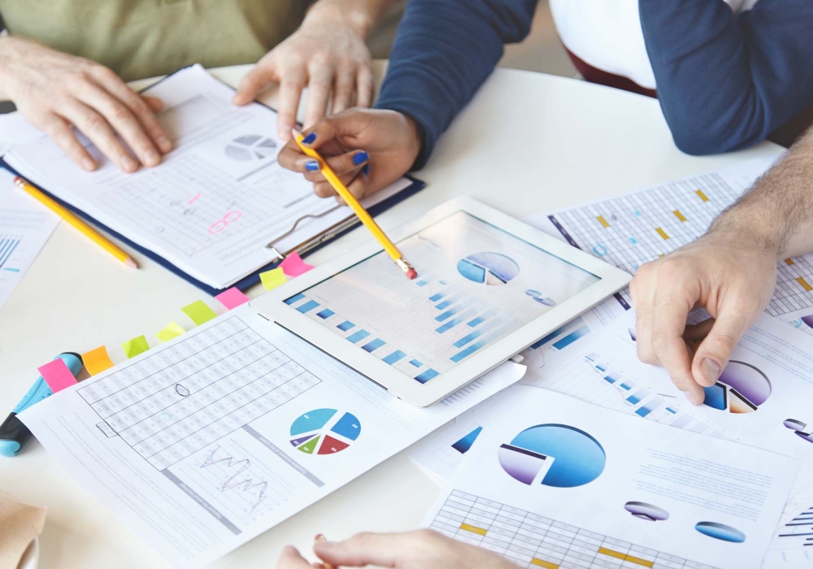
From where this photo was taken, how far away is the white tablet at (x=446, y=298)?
31.9 inches
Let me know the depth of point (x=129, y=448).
28.3 inches
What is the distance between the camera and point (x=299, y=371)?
30.2 inches
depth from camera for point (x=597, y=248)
34.5 inches
